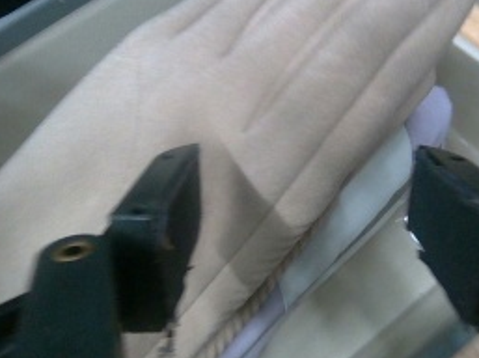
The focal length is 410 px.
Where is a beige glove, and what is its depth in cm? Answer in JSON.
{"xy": [273, 73], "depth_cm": 12.4}
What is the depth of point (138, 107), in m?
0.127
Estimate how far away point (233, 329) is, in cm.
12.5
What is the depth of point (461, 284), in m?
0.076
